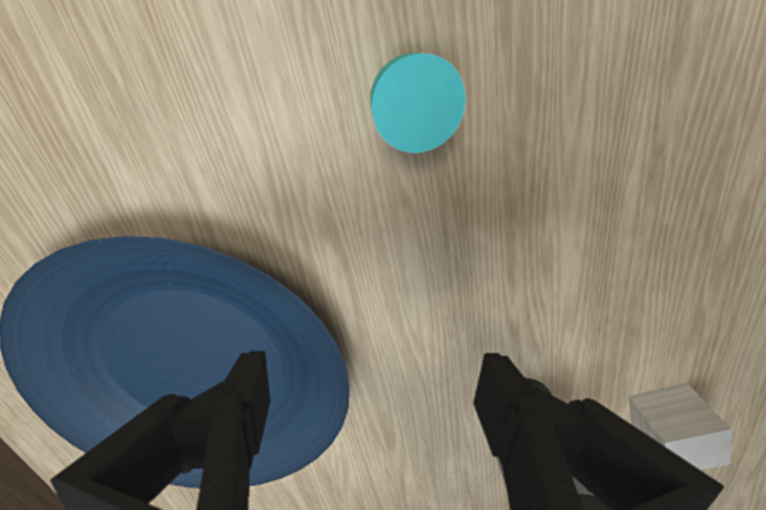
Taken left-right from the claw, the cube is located 18.7 cm right.
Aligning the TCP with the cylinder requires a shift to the right.
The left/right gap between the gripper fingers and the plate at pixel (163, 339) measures 11.9 cm left.
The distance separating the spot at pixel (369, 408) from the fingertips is 15.0 cm.
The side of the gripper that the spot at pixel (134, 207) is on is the left.
